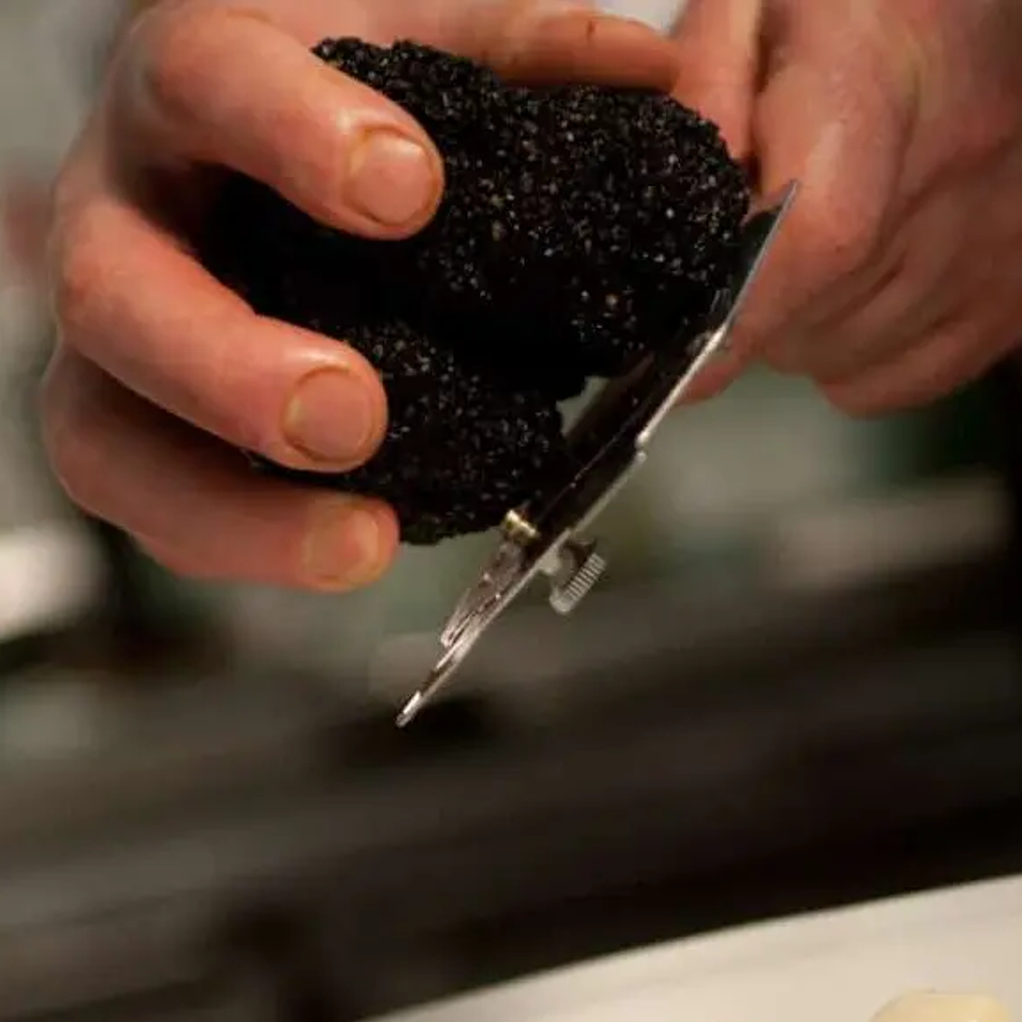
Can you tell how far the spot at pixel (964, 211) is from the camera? 68.2 cm.
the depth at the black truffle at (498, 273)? That's 52.8 cm.
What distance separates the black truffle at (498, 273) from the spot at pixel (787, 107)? They're about 11.4 cm apart.
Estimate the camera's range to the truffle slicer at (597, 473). Roughly 51.9 cm.
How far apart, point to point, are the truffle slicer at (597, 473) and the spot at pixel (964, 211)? About 18.5 cm.
